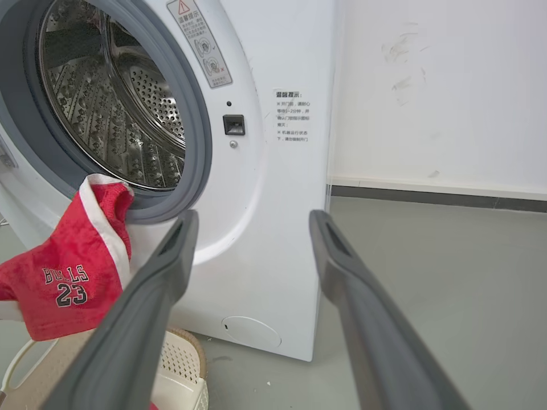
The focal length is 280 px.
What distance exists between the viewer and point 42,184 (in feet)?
1.43

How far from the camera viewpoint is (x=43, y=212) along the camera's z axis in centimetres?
46.7

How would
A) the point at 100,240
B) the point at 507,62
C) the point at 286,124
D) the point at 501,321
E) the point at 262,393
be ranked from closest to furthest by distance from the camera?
the point at 286,124 < the point at 100,240 < the point at 262,393 < the point at 501,321 < the point at 507,62

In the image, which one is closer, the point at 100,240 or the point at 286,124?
the point at 286,124

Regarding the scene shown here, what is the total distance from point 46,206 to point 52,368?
289 mm

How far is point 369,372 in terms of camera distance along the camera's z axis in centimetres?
6.5

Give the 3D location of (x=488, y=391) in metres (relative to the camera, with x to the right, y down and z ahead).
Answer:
(0.377, 0.329, 0.508)

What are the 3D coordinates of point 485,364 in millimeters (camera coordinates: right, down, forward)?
(398, 299, 546)

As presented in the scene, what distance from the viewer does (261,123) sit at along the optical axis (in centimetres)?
26.9

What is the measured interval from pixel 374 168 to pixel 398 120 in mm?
165

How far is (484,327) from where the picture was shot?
604 millimetres

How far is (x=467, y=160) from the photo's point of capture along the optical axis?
0.84 metres

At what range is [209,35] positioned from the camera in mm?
247

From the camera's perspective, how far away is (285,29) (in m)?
0.22

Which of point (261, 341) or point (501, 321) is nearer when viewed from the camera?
point (261, 341)

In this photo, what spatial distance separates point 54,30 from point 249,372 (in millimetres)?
694

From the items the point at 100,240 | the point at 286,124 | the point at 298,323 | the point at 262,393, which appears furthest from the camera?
the point at 262,393

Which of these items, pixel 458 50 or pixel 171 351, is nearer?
pixel 171 351

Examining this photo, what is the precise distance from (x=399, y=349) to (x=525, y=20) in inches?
34.89

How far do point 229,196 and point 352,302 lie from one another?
0.954 ft

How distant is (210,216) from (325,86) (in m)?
0.23

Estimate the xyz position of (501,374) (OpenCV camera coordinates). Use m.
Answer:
(0.416, 0.311, 0.530)

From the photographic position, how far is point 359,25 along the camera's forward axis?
709 millimetres
